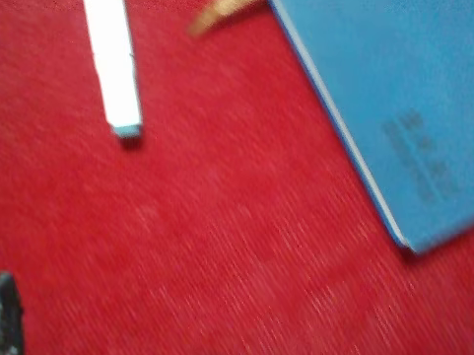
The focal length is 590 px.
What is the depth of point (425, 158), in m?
0.264
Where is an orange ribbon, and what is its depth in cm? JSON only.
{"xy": [229, 1], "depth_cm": 28.1}
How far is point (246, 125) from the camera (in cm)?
28.6
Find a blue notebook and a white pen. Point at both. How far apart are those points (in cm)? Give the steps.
Blue notebook: at (411, 47), depth ≈ 26.7 cm
White pen: at (107, 28), depth ≈ 27.7 cm
Difference in the image plane ≈ 13.8 cm
Depth difference = 27.7 − 26.7 = 1.0 cm
Straight-line distance = √(difference in the image plane² + depth difference²) = √(13.8² + 1.0²) = 13.8 cm
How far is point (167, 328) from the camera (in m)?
0.280
